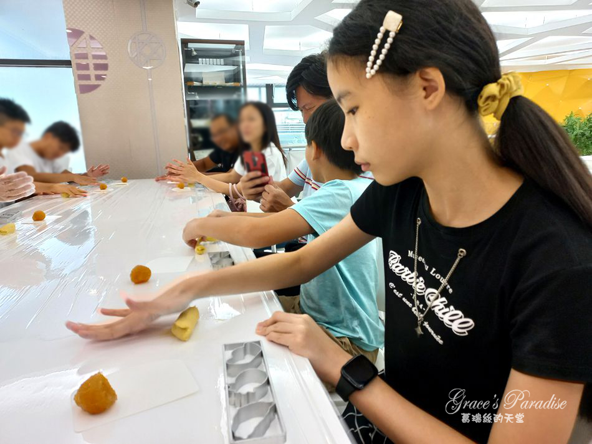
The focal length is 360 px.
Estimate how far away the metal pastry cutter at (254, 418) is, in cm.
39.7
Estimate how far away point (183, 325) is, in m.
0.569
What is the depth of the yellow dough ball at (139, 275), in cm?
79.5
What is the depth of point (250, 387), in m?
0.441
